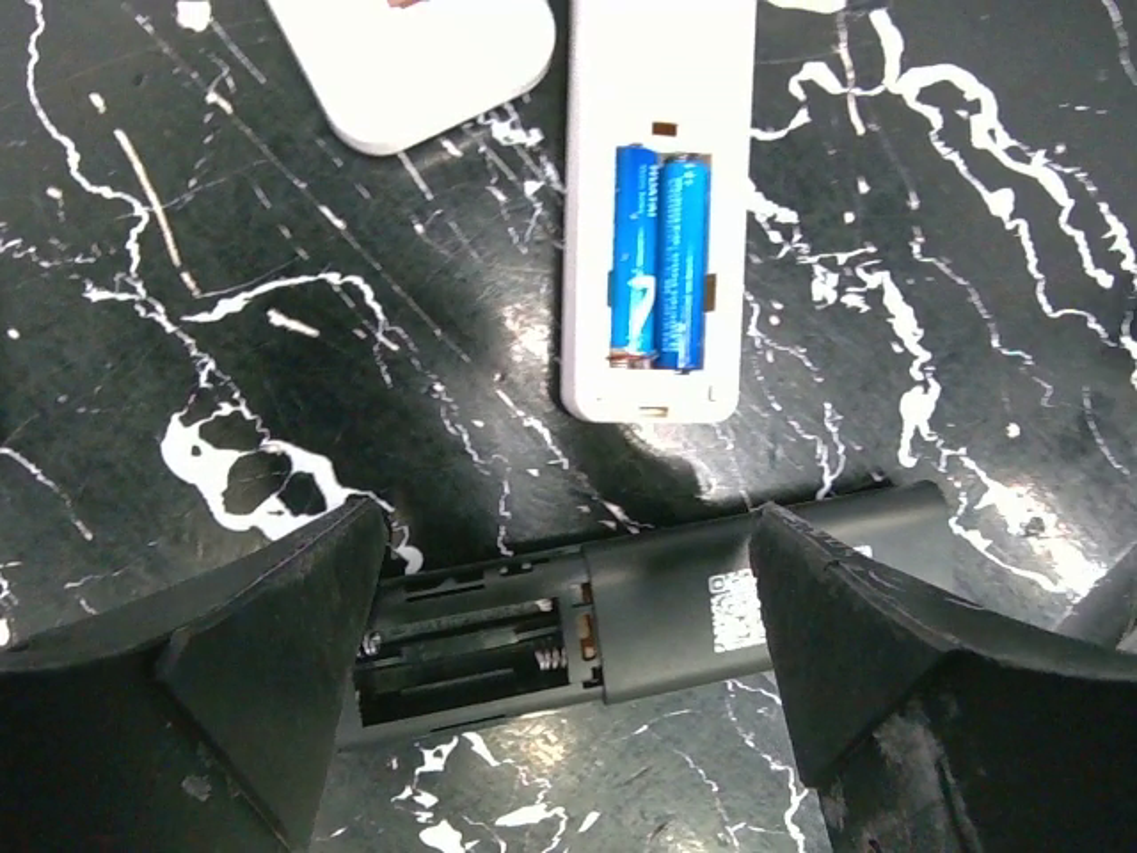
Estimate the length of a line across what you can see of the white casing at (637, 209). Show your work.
Real span ~ 3.7 cm
Opposite edges: (567, 208), (746, 213)
Span in the image = sqrt((746 - 567)**2 + (213 - 208)**2) = 179 px
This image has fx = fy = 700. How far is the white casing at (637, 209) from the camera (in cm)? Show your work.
Depth = focal length * real span / span in the image = 700 * 3.7 / 179 = 14.5 cm
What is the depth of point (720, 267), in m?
0.144
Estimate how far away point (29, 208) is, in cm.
13.9
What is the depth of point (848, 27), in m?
0.165
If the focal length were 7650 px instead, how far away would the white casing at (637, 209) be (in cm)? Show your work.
Depth = focal length * real span / span in the image = 7650 * 3.7 / 179 = 158.1 cm
